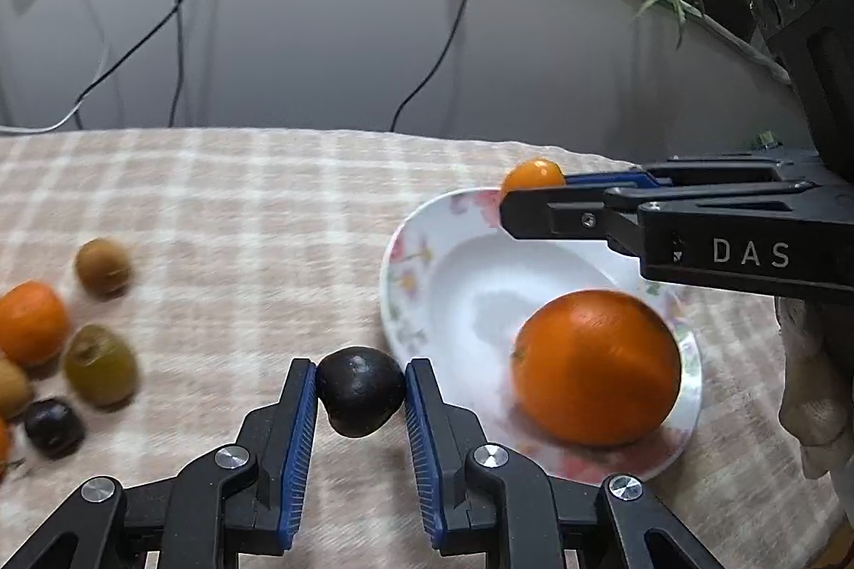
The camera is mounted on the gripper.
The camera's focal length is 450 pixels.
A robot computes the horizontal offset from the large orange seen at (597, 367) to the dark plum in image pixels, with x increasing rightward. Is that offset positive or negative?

negative

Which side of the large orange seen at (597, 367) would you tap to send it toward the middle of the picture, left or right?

right

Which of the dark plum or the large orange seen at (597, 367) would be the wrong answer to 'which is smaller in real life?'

the large orange

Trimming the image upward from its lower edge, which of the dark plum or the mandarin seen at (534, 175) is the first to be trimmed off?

the dark plum

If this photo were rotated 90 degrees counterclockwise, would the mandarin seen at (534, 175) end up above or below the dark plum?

above

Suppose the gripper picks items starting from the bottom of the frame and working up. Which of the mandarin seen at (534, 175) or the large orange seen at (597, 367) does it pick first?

the large orange

